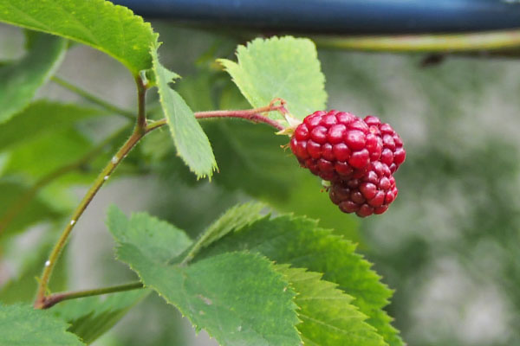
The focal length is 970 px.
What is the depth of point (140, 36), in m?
0.206
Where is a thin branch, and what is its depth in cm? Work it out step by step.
Location: (113, 166)
Endpoints: (34, 304), (282, 100)
Size in pixels = sqrt((282 - 34)^2 + (304 - 100)^2) = 321 px
True size ≈ 7.2 cm
Distance from the camera = focal length * true size / size in pixels = 970 * 7.2 / 321 = 21.8 cm
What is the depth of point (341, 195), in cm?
21.3
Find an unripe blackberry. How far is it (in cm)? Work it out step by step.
Location: (336, 144)
Endpoints: (290, 140), (382, 150)
Size in pixels = sqrt((382 - 290)^2 + (150 - 140)^2) = 93 px
True size ≈ 2.0 cm
Distance from the camera = focal length * true size / size in pixels = 970 * 2.0 / 93 = 20.9 cm
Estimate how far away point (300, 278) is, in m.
0.232
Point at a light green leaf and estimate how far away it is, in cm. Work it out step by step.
Location: (183, 124)
Endpoints: (152, 49), (207, 176)
Size in pixels = sqrt((207 - 152)^2 + (176 - 49)^2) = 138 px
True size ≈ 2.8 cm
Distance from the camera = focal length * true size / size in pixels = 970 * 2.8 / 138 = 19.7 cm
